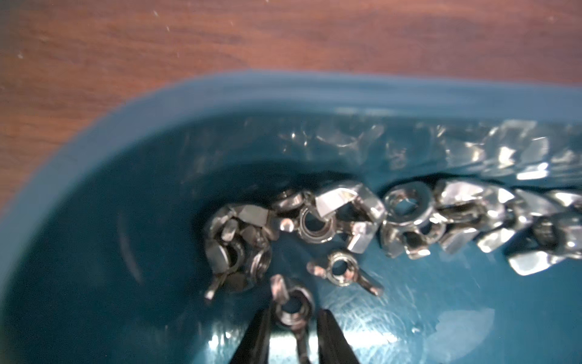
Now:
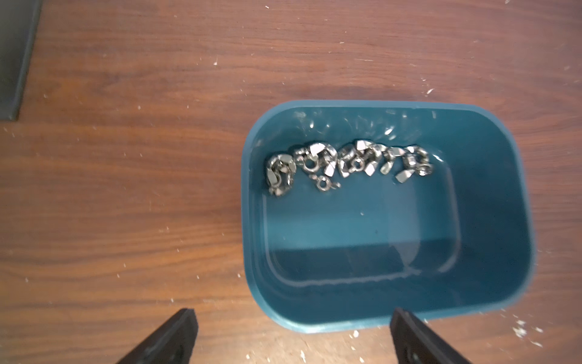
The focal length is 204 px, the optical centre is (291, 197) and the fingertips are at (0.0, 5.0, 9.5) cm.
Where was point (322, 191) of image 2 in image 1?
[336, 284]
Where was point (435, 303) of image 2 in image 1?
out of view
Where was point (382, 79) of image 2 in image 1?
out of view
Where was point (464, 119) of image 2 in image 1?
out of view
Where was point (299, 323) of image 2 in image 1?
out of view
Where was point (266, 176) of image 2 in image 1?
[202, 252]
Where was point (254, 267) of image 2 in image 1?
out of view
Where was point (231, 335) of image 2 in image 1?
out of view
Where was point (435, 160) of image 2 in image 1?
out of view
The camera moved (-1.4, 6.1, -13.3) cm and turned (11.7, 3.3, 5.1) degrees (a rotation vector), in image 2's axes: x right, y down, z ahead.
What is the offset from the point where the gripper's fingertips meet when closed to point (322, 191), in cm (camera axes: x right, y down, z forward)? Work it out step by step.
Same point in image 1: (336, 284)
Lens distortion: small
With the camera's turn undone = (336, 284) rotated by (-11.7, -3.3, -5.1) degrees = (339, 333)
Shift in y = 333 − 191 = 142 px
Pixels from centre = 333 − 197 = 136 px
Depth = (focal length × move down − pixels from centre × move ahead) ÷ shift = (204 × 6.1 − 136 × (-13.3)) ÷ 142 = (1244.4 − (-1808.8)) ÷ 142 = 3053.2 ÷ 142 = 21.5 cm
Right of the camera = (x − centre x) × depth ÷ focal length = (322 − 291) × 21.5 ÷ 204 = 3.3 cm
Down from the camera = (y − centre y) × depth ÷ focal length = (191 − 197) × 21.5 ÷ 204 = -0.6 cm
Offset = (right, down, depth) − fingertips = (3.3, -0.6, 21.5) − (0.0, 5.0, 9.5) = (3.3, -5.6, 12.0) cm
Is that point where the fingertips would close? no
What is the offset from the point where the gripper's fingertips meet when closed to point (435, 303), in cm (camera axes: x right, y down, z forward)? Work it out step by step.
Same point in image 1: out of view, so can't triangulate
Estimated depth ≈ 17.2 cm
Right of the camera ≈ 12.2 cm
Down from the camera ≈ 8.3 cm
Offset = (right, down, depth) − fingertips = (12.2, 8.3, 17.2) − (0.0, 5.0, 9.5) = (12.2, 3.3, 7.7) cm
Is that point where the fingertips would close? no
